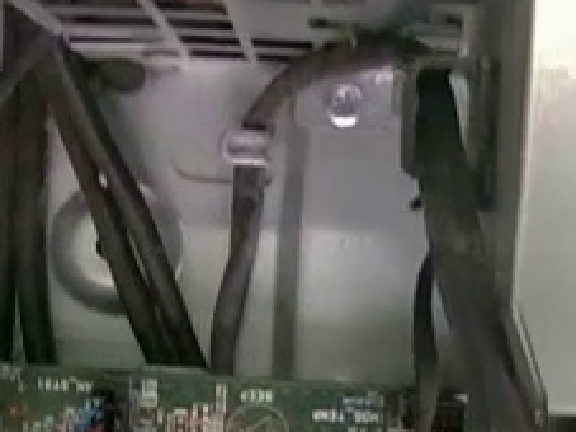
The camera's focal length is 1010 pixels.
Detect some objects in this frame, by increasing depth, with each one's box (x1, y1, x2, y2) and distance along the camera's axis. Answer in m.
- black cable: [43, 43, 206, 368]; 0.202 m
- black cable: [208, 36, 424, 374]; 0.209 m
- black cable: [41, 61, 175, 366]; 0.211 m
- silver metal bracket: [221, 125, 274, 170]; 0.212 m
- black cable: [13, 79, 58, 366]; 0.214 m

